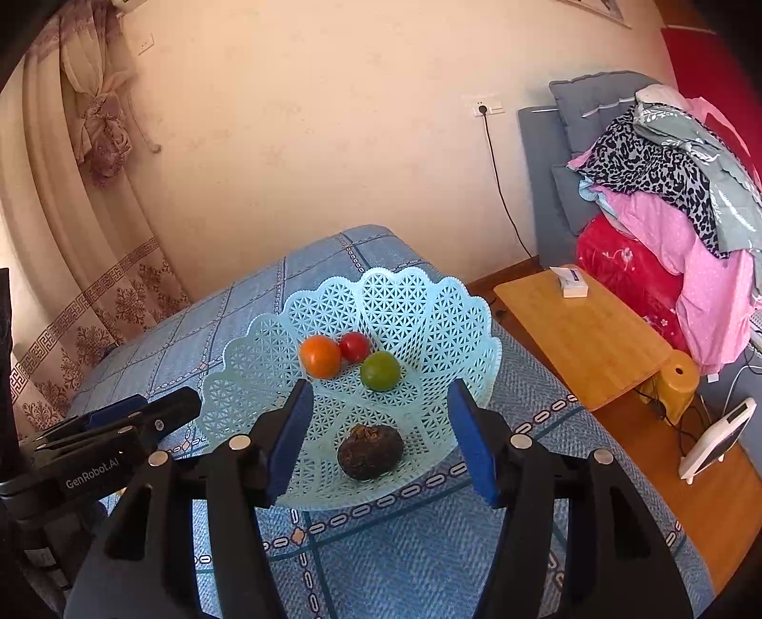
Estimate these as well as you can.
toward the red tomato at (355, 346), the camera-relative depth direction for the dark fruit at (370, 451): farther
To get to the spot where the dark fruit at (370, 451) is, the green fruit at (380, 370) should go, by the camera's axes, 0.006 m to the left, 0.033 m down and 0.062 m back.
